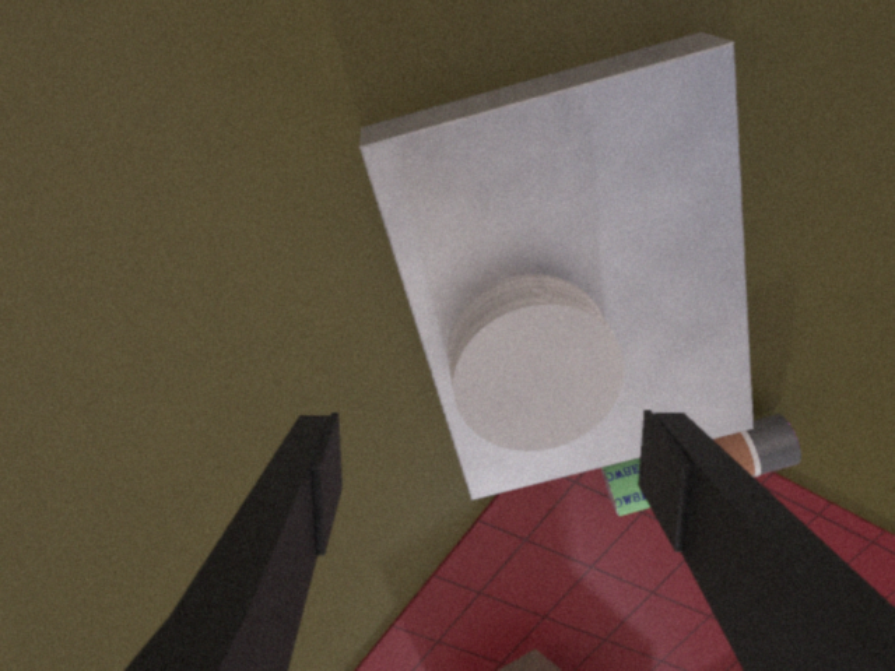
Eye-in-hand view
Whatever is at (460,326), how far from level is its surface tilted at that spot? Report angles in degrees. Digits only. 89
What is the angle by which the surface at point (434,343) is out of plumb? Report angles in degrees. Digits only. 90
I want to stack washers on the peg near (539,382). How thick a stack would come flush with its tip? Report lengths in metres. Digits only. 0.019
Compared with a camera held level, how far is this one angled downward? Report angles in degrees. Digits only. 61
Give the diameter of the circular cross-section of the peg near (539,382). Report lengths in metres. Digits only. 0.048
